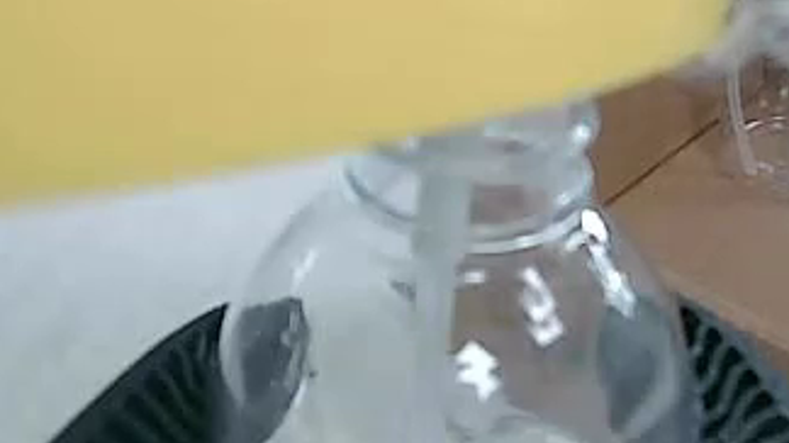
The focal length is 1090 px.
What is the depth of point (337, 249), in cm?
9.8
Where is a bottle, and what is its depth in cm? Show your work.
Pixel: (556, 397)
Opposite edges: (224, 427), (691, 404)
Span in the image = √((691 - 224)² + (427 - 404)²) = 468 px
Actual span ≈ 4.3 cm
Depth = focal length · actual span / span in the image = 1090 · 4.3 / 468 = 10.0 cm
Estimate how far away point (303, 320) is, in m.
0.099
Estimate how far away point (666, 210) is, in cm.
33.3
